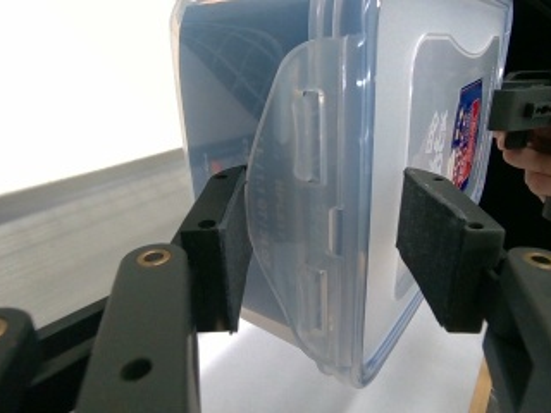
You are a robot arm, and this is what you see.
Question: Give me the range from the camera to the surface at (145, 97).
Answer: 47.6 cm

Question: What distance is the container @ (350, 171) from the camera at?
Answer: 9.7 cm

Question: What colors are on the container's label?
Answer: Mostly blue and red.

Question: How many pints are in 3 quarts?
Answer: 6 pints.

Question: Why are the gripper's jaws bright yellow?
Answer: They aren't yellow; they're black.

Question: Is the camera more than 17 cm away from the surface at (210, 47)?
Answer: No

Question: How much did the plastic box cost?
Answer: Can't tell from the photo.

